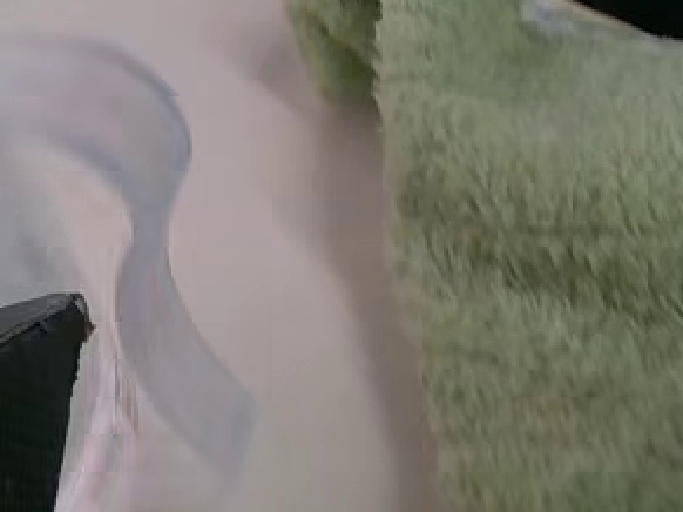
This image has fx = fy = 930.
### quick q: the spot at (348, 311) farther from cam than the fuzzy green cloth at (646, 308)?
Yes

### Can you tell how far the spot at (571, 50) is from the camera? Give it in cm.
Approx. 17.1 cm

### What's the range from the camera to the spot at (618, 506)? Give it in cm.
Approx. 11.7 cm

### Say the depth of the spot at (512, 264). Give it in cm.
Approx. 14.1 cm

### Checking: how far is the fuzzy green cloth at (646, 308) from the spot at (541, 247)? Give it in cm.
Approx. 1.7 cm

